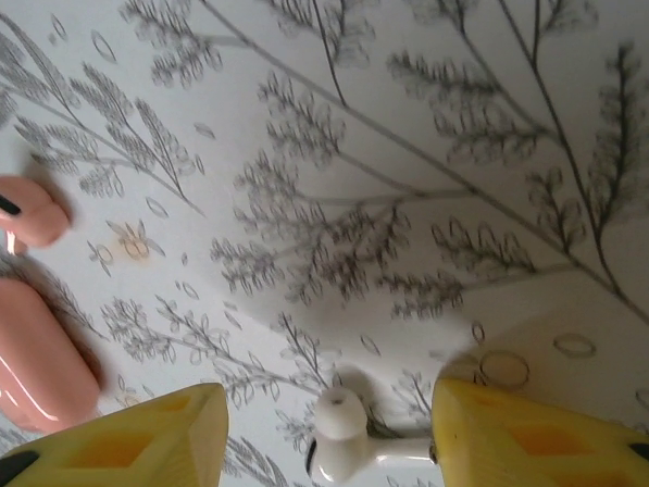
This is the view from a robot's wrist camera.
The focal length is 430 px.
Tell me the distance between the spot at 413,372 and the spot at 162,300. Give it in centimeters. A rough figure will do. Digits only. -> 7
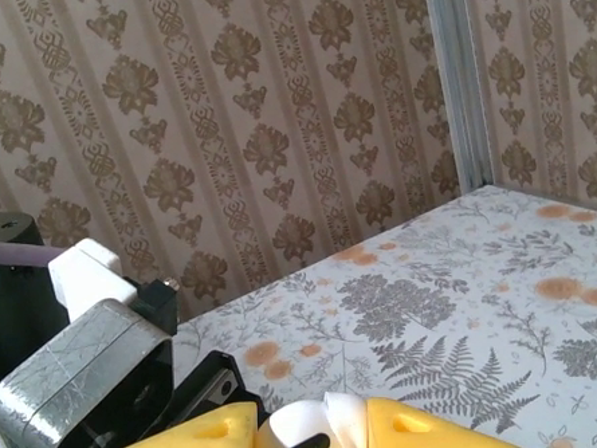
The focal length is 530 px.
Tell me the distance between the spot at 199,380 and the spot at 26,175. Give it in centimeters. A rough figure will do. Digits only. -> 53
